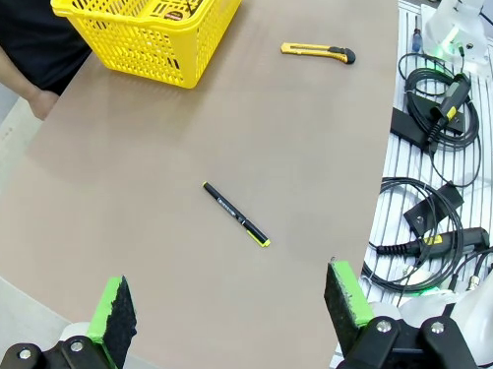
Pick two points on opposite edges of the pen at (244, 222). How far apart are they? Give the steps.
True span ≈ 13.4 cm
Edge pixels: (204, 182), (267, 245)
Span in pixels = √((267 - 204)² + (245 - 182)²) = 89 px
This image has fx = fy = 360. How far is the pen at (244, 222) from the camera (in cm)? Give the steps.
Distance = focal length × true span / span in pixels = 360 × 13.4 / 89 = 54.2 cm
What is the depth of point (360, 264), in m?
0.471
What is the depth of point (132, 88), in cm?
63.5
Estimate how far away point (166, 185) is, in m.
0.548
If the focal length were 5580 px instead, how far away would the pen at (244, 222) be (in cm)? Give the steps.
Distance = focal length × true span / span in pixels = 5580 × 13.4 / 89 = 840.1 cm
